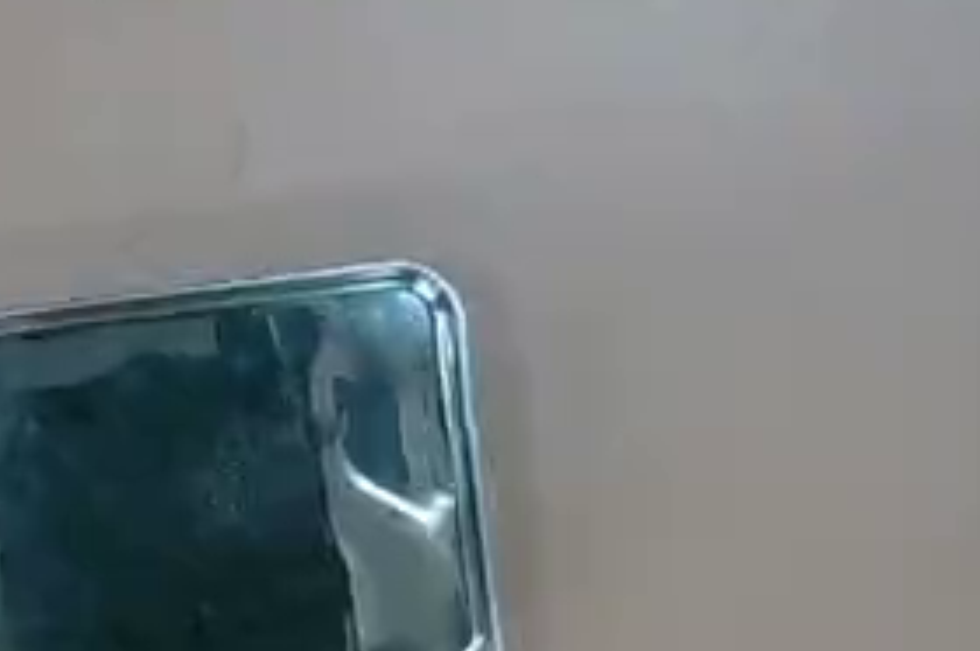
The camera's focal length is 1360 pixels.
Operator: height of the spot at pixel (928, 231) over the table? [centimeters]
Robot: 0.0cm
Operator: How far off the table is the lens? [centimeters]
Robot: 60.2cm
